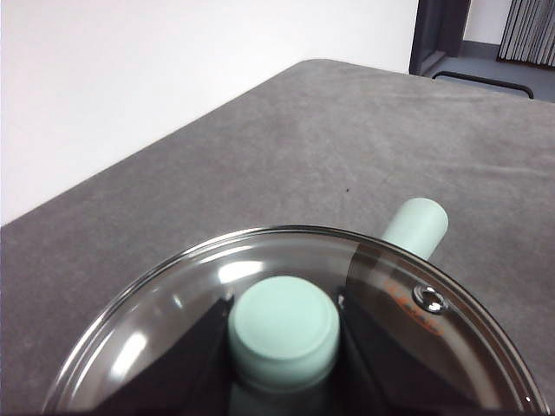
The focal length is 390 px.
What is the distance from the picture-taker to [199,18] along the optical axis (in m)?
0.551

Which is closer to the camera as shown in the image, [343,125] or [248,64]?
[343,125]

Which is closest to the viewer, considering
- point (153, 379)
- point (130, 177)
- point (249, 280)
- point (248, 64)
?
point (153, 379)

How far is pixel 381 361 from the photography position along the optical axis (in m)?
0.080

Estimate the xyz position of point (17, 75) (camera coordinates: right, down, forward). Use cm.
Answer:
(-26.9, -13.4, 39.8)

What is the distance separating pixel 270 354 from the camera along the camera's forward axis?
0.099 metres

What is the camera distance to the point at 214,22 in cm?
57.5

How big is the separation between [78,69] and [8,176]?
0.457ft

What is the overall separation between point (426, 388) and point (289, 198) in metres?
0.386

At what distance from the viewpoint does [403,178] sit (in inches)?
18.81

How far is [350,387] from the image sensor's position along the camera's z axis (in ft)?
0.316

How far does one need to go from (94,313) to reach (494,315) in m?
0.337

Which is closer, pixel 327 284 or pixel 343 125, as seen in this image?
pixel 327 284

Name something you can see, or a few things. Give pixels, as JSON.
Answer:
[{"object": "glass lid", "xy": [390, 295]}]

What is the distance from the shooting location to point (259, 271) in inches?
7.20

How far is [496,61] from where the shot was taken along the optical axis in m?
2.864

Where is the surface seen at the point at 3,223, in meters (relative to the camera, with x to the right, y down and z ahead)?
(-0.310, 0.016, 0.436)

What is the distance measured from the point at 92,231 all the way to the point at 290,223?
0.210m
